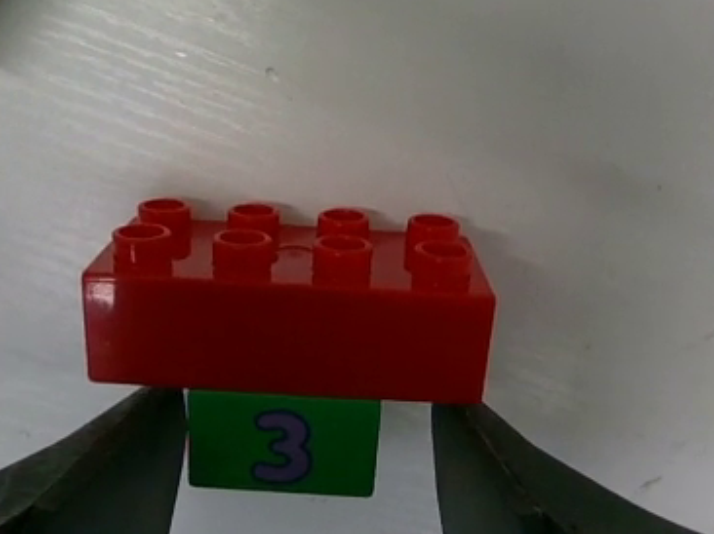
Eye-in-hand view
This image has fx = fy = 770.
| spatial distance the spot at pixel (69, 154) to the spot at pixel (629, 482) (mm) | 133 |
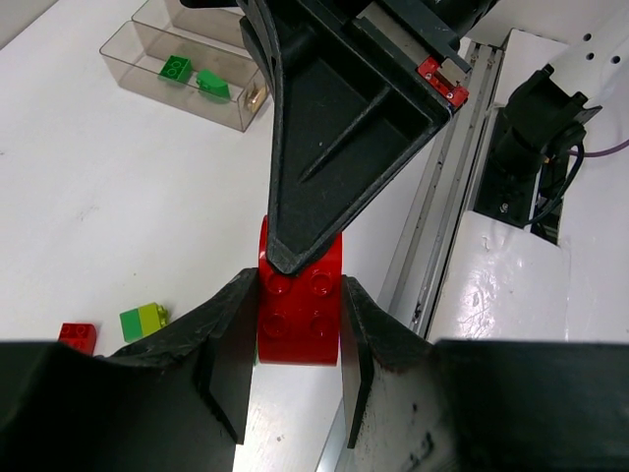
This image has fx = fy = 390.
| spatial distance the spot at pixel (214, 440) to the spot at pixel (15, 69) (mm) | 748 |
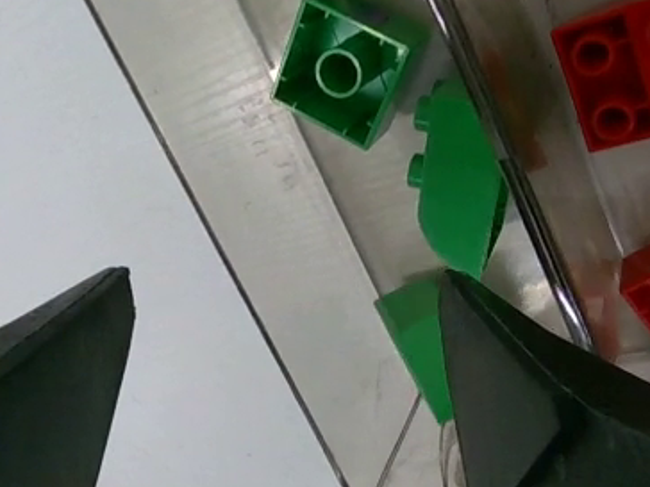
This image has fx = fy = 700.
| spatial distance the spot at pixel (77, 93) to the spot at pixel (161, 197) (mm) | 49 |
